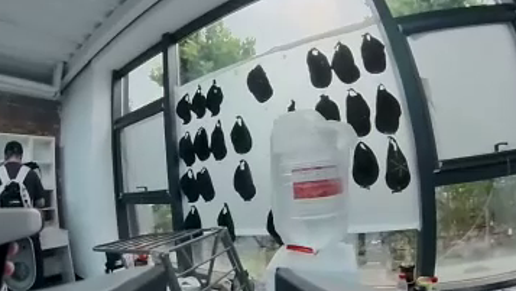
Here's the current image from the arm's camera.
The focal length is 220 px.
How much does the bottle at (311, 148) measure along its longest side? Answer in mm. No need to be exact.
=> 444 mm.
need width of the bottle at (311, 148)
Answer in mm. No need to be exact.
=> 257 mm.
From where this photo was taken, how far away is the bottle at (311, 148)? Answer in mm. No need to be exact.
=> 665 mm.
